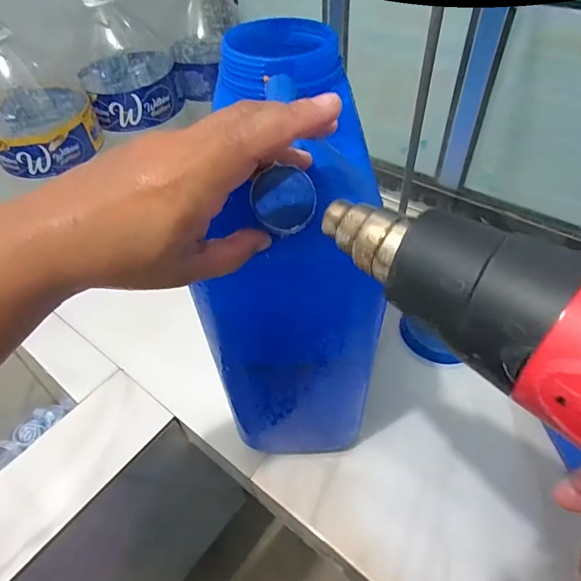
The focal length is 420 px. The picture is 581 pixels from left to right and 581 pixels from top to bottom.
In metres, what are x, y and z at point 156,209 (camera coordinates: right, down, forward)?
(-0.065, -0.039, 0.202)

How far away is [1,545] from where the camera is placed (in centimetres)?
50.0

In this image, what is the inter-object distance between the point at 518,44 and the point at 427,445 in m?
0.583

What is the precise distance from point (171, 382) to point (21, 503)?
32.8cm

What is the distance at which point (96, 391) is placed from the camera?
632 mm

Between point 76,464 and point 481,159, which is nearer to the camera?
point 76,464

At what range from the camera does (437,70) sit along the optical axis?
2.267 ft

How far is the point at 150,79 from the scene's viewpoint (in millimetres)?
751

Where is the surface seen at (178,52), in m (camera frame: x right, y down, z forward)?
(-0.228, -0.487, 0.858)

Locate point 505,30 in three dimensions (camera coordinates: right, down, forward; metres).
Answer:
(0.308, -0.373, 0.601)

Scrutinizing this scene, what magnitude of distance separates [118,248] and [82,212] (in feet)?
0.083

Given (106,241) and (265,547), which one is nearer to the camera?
(106,241)

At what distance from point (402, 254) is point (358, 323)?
16.1cm

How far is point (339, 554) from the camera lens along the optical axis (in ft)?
1.555

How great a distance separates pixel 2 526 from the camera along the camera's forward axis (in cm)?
51.7

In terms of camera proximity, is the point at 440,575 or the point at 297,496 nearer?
the point at 440,575

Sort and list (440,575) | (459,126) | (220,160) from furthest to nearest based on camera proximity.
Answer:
1. (459,126)
2. (440,575)
3. (220,160)

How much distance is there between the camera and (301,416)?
0.506 metres

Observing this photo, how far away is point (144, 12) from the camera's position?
0.813 m

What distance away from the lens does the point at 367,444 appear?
56.9 centimetres

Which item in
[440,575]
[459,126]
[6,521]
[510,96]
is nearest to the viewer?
[440,575]

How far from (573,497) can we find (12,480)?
25.00 inches

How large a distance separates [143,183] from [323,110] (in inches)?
3.59
